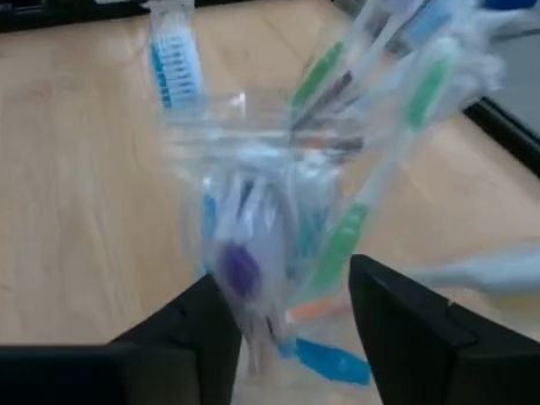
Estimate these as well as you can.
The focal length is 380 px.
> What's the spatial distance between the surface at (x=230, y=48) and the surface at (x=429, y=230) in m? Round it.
0.32 meters
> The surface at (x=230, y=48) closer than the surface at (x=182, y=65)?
No
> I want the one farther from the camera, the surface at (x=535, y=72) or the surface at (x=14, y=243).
The surface at (x=535, y=72)
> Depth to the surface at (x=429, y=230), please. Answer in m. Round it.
0.29 meters
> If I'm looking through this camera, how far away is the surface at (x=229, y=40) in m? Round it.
0.47 meters
